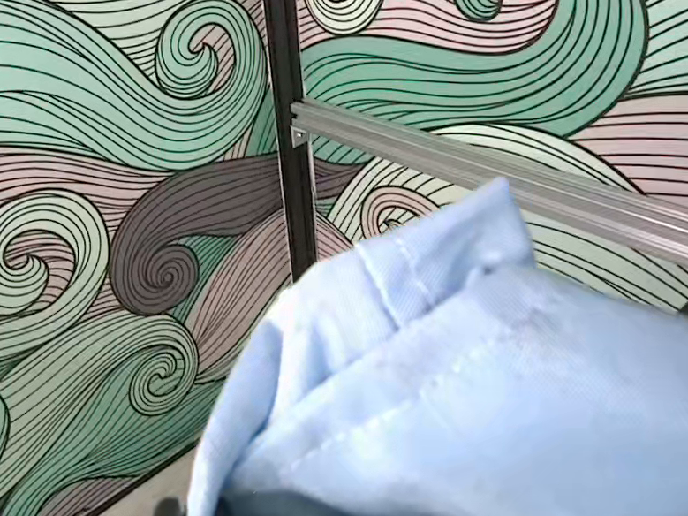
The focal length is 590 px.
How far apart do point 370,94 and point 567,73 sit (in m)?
0.220

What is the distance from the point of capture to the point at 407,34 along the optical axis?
641 millimetres

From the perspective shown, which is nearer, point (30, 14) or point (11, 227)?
point (30, 14)

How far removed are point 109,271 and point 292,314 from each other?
2.217 ft

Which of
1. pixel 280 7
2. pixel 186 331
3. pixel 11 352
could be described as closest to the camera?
pixel 11 352

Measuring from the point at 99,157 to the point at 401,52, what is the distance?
0.356 meters

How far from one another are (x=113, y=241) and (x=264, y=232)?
0.248 metres

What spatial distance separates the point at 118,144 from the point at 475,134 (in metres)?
0.391

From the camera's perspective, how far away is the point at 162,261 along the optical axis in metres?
0.772

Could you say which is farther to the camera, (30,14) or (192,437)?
(192,437)

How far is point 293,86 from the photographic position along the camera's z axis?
77.8cm

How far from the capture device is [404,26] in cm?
64.1

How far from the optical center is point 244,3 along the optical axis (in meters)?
0.724

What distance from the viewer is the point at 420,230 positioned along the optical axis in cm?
10.4

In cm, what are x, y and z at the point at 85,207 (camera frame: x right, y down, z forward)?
(-30.7, -5.5, 66.1)

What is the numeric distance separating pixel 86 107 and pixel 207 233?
254mm

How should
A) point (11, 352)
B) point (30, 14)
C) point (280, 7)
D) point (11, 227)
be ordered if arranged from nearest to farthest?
point (30, 14) → point (11, 227) → point (11, 352) → point (280, 7)

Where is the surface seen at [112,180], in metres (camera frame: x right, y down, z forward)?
(-0.278, -0.087, 0.676)

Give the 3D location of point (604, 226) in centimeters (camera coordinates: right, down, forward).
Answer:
(20.8, -2.9, 57.5)

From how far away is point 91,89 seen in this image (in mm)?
614

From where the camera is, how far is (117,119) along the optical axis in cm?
65.0

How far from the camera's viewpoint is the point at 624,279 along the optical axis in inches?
24.19

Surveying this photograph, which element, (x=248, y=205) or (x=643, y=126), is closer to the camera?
(x=643, y=126)
